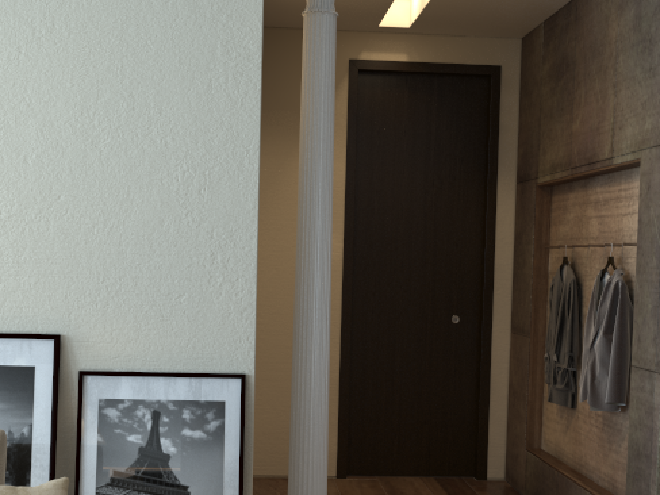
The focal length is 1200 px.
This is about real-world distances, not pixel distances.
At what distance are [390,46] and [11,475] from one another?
428 cm

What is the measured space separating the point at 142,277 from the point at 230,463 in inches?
34.0

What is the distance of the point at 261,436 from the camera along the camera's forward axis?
801 cm

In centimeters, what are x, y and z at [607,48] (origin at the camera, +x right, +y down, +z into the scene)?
(142, -102, 623)

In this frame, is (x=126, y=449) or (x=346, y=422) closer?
(x=126, y=449)

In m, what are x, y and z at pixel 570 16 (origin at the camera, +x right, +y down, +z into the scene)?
(1.37, -1.31, 6.98)

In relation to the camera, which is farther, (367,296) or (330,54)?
(367,296)

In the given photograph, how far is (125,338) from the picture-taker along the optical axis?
199 inches

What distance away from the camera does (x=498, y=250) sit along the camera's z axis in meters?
8.14

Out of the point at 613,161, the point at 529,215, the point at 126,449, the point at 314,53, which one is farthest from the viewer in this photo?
the point at 529,215

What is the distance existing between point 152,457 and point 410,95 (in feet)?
13.0

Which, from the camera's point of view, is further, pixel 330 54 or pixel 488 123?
pixel 488 123

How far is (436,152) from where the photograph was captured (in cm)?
821

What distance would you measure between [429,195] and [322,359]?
2.88 m

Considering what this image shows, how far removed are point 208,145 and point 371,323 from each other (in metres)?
3.31

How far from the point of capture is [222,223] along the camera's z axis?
5.09 m

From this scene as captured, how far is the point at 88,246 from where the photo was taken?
5.05 meters

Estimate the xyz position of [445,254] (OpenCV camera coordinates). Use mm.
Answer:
(790, 53, 8204)

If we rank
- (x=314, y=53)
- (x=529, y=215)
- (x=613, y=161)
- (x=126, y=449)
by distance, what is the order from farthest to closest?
(x=529, y=215), (x=613, y=161), (x=314, y=53), (x=126, y=449)

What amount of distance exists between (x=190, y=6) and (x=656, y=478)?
286 centimetres

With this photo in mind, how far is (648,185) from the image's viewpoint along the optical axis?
551cm

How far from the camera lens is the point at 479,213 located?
8.22m

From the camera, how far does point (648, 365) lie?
539 cm
